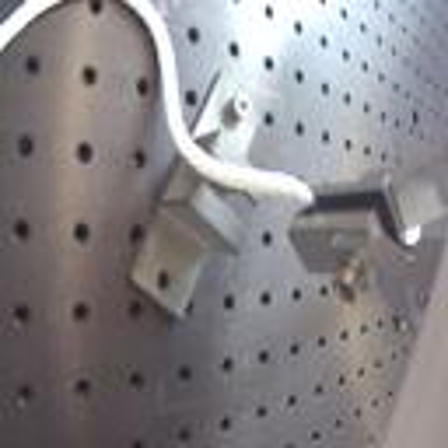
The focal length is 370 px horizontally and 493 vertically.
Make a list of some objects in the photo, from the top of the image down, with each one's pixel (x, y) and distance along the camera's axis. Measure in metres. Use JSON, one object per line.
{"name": "metal screw", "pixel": [239, 106], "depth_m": 0.183}
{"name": "metal bracket", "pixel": [190, 222], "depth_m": 0.154}

